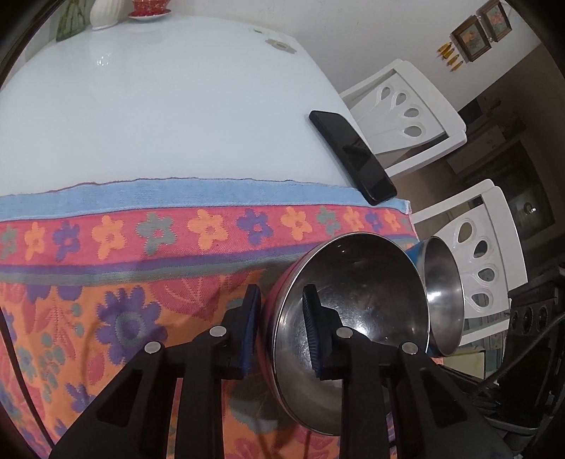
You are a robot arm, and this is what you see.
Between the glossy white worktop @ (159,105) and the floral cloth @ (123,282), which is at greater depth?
The glossy white worktop
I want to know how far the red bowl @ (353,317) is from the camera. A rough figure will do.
6 inches
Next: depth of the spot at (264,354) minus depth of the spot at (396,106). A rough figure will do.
-15 inches
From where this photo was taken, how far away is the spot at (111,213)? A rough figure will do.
5 inches
